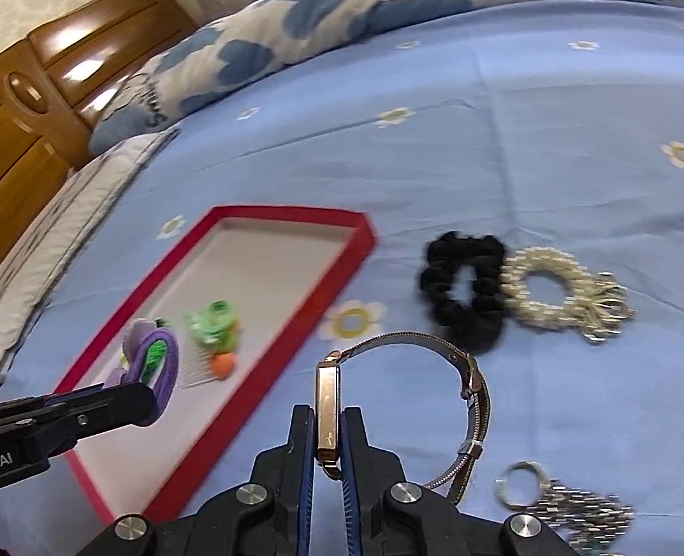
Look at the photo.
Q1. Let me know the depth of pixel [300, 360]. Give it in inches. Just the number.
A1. 10.1

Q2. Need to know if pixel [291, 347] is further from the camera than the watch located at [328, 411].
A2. yes

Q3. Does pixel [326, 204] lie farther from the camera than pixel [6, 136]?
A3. no

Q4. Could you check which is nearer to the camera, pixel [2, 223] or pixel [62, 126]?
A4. pixel [2, 223]

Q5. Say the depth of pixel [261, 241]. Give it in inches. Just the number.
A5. 14.9

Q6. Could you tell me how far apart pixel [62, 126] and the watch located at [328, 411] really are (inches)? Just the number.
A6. 50.8

